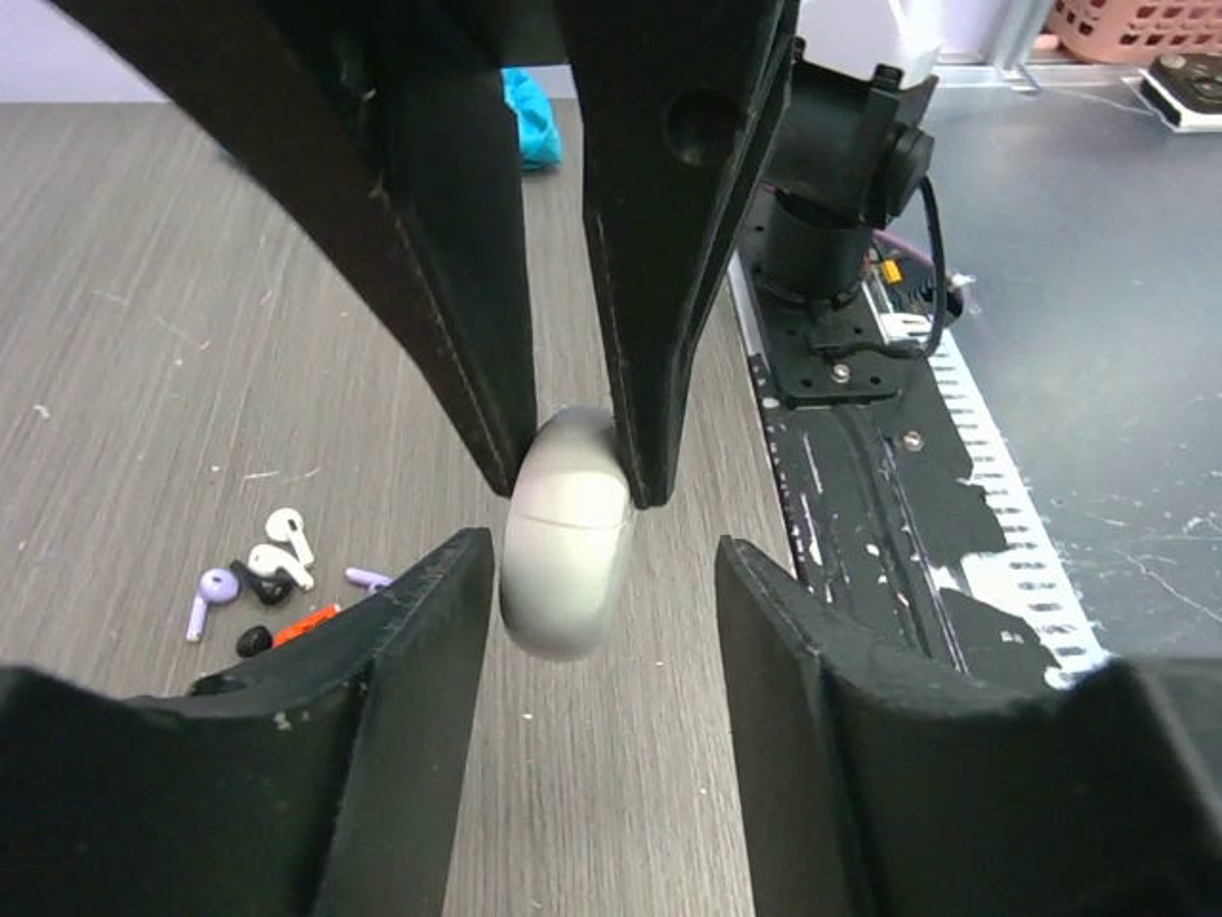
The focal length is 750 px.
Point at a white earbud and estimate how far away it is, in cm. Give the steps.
Location: (270, 558)
Opposite edges: (251, 555), (307, 573)
Span in the image = √((307 - 251)² + (573 - 555)²) = 59 px
Real span ≈ 2.7 cm
Depth = focal length × real span / span in the image = 750 × 2.7 / 59 = 34.3 cm
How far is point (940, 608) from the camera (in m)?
0.347
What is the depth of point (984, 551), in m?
0.364
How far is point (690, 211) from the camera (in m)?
0.084
